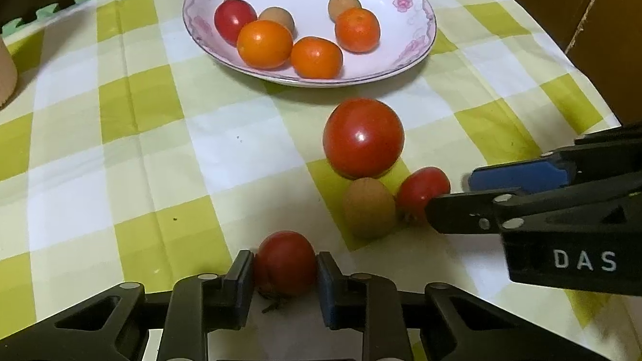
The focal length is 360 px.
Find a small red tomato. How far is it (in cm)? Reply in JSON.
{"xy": [286, 262], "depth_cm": 14.4}
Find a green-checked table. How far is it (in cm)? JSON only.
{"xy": [96, 152], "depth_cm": 20.2}
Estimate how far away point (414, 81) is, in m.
0.243
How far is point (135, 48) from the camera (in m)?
0.252
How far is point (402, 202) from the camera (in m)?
0.181
